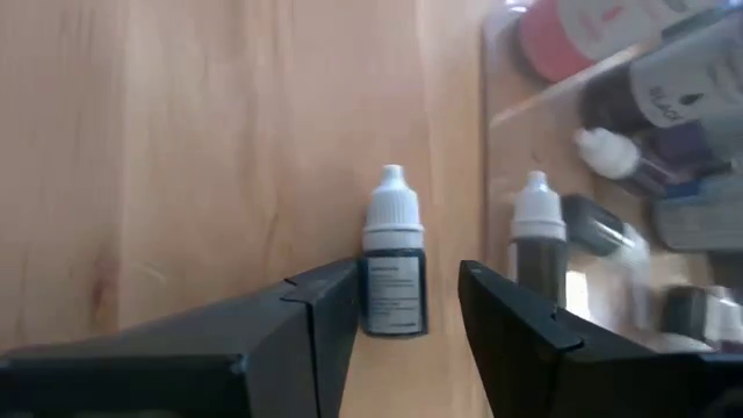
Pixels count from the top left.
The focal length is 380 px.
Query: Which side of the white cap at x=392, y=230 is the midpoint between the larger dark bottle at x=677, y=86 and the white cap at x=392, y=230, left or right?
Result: right
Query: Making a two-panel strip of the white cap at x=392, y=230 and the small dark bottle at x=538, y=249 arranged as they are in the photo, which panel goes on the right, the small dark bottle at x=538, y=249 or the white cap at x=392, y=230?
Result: the small dark bottle
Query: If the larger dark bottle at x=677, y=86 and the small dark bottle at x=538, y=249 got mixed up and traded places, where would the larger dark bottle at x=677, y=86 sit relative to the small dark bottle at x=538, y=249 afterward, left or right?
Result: left
